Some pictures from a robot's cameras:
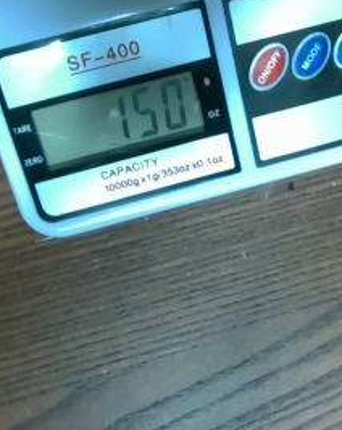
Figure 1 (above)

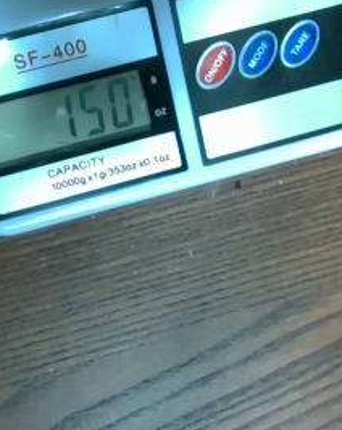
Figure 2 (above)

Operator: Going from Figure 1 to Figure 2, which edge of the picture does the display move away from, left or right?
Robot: Right
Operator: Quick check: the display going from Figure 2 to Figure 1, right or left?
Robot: Right
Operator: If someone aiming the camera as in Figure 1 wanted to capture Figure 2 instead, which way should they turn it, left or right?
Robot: Right
